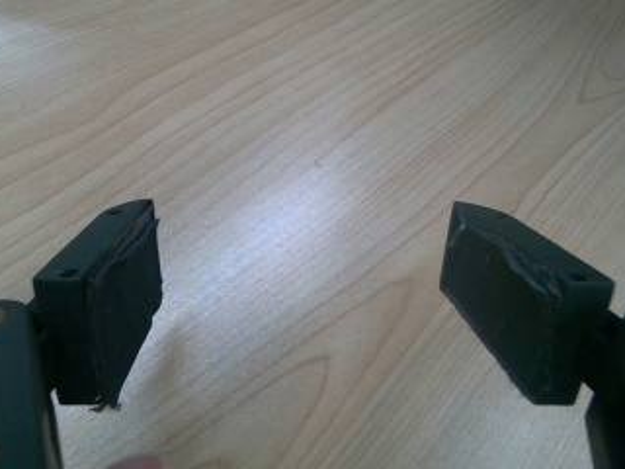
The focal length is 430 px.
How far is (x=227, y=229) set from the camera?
14.1 cm

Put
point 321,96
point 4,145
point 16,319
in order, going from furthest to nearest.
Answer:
1. point 321,96
2. point 4,145
3. point 16,319

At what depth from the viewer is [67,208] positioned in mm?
134

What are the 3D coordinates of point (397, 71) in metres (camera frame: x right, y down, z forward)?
(0.039, -0.075, 0.199)

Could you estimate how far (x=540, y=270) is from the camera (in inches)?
3.07

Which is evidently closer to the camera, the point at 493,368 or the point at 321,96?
the point at 493,368

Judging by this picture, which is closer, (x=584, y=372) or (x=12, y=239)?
(x=584, y=372)

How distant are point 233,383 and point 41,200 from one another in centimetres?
8.8

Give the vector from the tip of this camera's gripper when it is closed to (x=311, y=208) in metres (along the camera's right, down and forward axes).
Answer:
(0.004, -0.005, 0.044)

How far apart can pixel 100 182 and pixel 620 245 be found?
0.631 feet

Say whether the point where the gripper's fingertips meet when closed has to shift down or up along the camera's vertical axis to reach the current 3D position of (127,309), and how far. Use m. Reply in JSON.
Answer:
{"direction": "down", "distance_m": 0.020}

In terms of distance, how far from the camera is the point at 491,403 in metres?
0.129

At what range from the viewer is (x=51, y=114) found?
0.151 meters

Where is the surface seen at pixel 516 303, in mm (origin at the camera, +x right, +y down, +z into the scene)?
(38, 13, 84)

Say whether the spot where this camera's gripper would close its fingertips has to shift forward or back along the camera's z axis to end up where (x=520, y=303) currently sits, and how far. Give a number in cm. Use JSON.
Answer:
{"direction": "back", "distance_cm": 2.5}

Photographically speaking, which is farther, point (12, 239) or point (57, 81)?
point (57, 81)

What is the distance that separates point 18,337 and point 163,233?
7.8 cm

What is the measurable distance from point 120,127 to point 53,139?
24mm

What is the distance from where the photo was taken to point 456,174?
173 mm

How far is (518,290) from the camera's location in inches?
3.26

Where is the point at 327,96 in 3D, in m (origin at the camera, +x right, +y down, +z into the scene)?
(0.006, -0.059, 0.182)

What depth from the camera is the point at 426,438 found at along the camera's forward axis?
0.120 m

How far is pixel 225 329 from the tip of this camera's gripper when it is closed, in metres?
0.042

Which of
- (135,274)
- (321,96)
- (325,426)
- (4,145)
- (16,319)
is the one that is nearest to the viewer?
(16,319)

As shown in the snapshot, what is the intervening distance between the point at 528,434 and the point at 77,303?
126 mm

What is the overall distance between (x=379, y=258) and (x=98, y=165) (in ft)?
0.341

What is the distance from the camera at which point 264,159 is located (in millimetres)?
159
